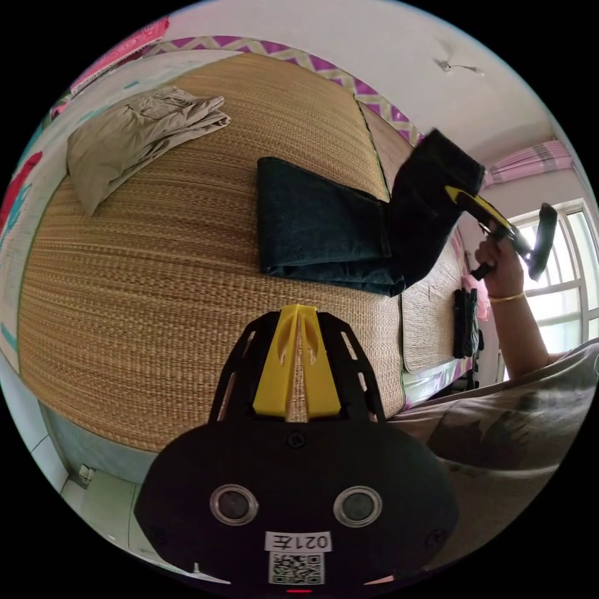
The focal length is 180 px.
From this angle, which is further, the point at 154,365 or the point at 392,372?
the point at 392,372

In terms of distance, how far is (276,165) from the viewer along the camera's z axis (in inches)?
13.60

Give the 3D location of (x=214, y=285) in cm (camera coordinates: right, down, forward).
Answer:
(-16.3, -3.9, 30.5)

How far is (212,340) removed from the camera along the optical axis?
292 millimetres

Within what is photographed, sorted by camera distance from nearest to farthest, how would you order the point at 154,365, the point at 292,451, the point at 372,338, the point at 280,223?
the point at 292,451
the point at 154,365
the point at 280,223
the point at 372,338

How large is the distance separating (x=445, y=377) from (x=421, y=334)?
53.7 cm

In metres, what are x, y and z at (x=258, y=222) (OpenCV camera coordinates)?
(-0.093, -0.180, 0.348)

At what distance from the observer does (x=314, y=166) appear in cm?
46.8

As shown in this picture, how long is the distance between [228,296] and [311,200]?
0.295 m

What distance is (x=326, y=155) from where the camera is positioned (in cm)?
50.4

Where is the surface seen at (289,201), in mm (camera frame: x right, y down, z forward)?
(-28, -233, 353)

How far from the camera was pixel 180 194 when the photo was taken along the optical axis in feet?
0.922

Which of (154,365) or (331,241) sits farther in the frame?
(331,241)

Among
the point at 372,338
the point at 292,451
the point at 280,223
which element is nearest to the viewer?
the point at 292,451

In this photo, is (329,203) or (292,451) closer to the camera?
(292,451)

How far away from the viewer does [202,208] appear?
0.303m

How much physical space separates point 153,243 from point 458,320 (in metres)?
1.610

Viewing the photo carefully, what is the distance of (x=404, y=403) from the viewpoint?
22.29 inches

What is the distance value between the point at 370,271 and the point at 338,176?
14.45 inches

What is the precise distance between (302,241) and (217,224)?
0.604 feet

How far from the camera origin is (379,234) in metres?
0.489

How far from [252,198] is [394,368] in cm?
66.3

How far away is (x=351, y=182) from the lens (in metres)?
0.544
